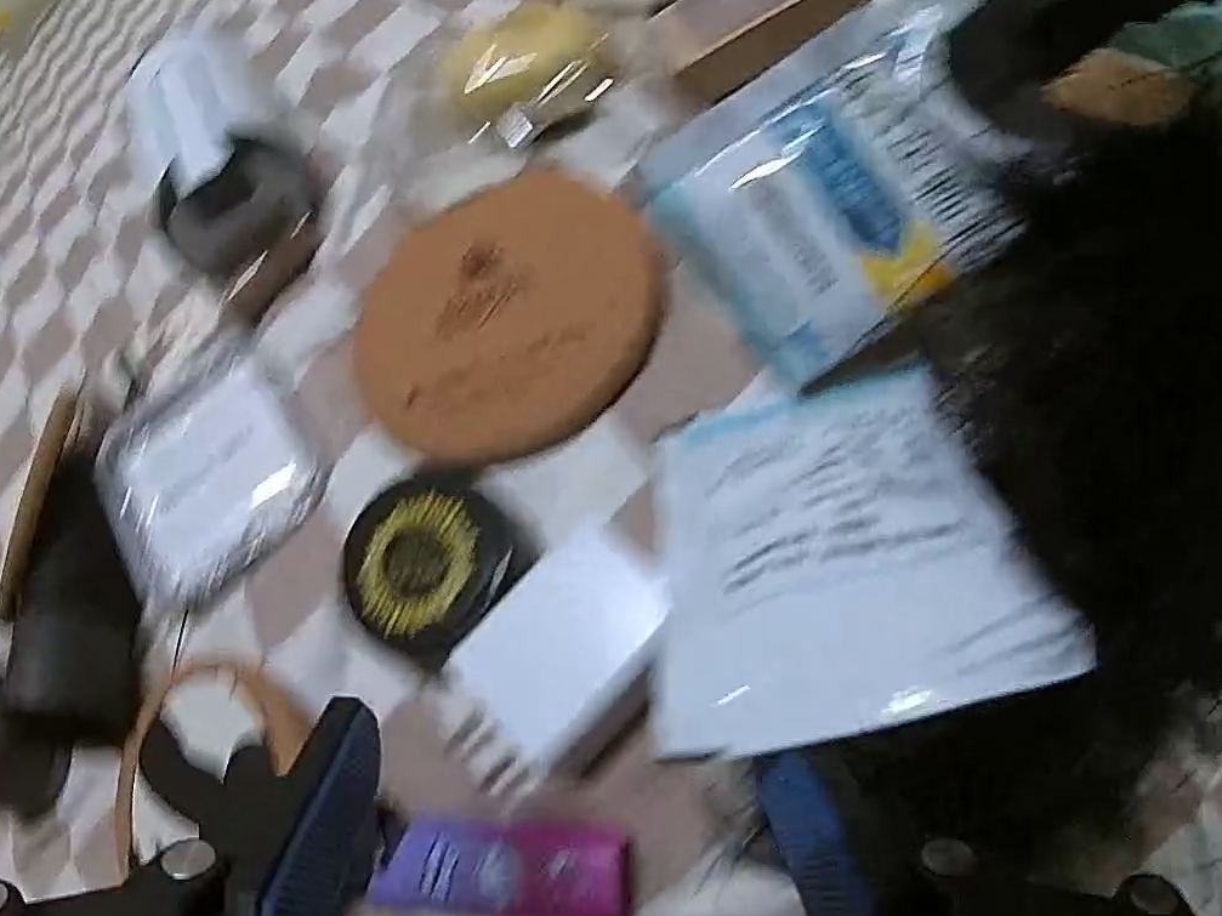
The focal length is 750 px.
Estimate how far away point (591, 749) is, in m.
0.150
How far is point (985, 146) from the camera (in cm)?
12.6
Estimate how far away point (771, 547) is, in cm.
13.3
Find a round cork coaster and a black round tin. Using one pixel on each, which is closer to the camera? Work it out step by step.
Round cork coaster: at (509, 314), depth ≈ 19.9 cm
Black round tin: at (430, 564), depth ≈ 17.2 cm
Comparison: 17.2 < 19.9
Closer to the camera: black round tin
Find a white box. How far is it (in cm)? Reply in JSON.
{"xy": [555, 653], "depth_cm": 14.9}
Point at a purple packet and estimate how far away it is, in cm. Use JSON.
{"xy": [501, 870], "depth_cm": 14.9}
